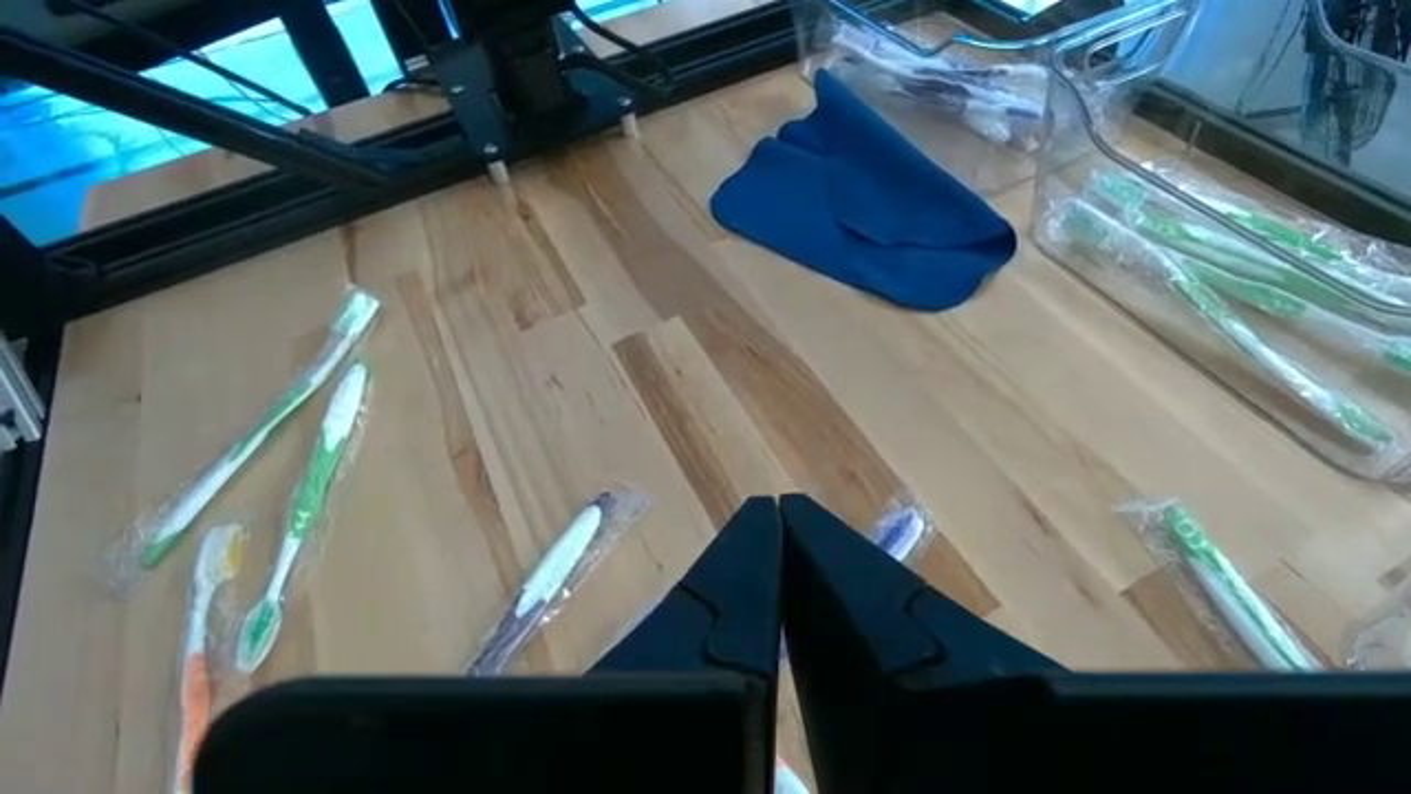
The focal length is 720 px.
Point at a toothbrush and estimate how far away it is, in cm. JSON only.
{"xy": [311, 495], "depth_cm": 35.9}
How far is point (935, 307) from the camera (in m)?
0.40
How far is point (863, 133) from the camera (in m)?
0.49
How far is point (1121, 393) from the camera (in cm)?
35.5
